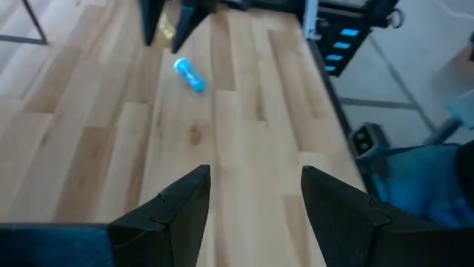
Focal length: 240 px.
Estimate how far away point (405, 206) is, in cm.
61.4
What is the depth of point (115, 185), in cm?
29.6
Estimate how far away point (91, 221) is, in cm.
26.8
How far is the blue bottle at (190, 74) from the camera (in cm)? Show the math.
True span ≈ 6.9 cm
Endpoints: (177, 59), (203, 89)
Apparent span = √((203 − 177)² + (89 − 59)²) = 40 px
Depth = focal length × true span / apparent span = 240 × 6.9 / 40 = 41.4 cm
